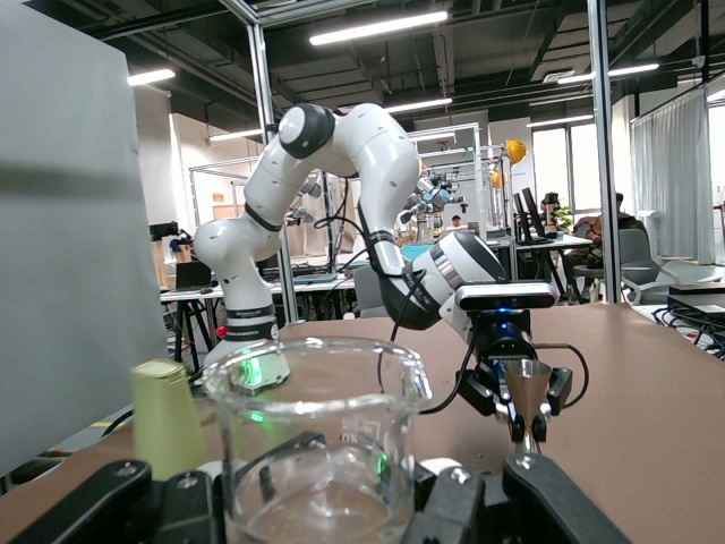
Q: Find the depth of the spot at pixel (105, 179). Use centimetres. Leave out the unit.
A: 161.9
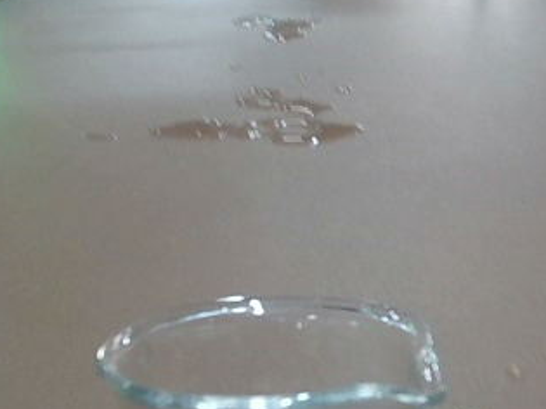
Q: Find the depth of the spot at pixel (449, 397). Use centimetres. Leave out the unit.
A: 18.6
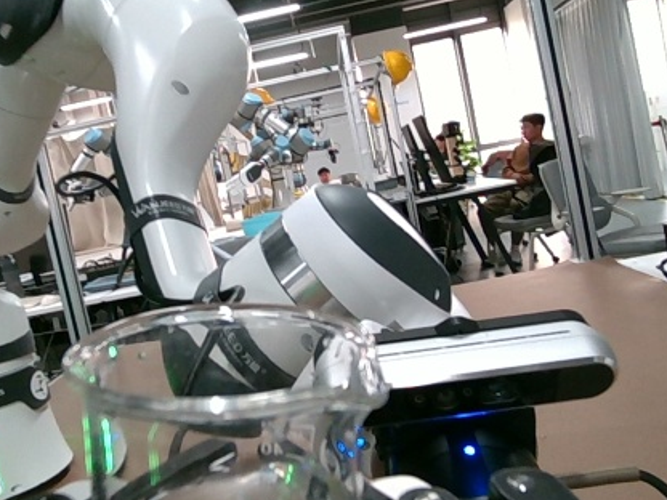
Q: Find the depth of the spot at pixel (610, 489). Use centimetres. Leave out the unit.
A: 55.4
